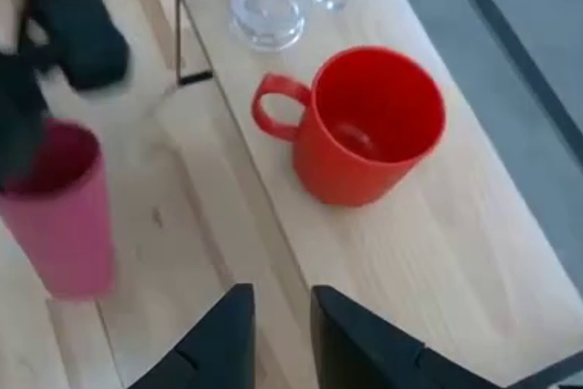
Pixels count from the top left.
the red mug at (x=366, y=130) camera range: 385 millimetres
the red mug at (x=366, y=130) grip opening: 103 millimetres
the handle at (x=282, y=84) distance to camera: 323 millimetres
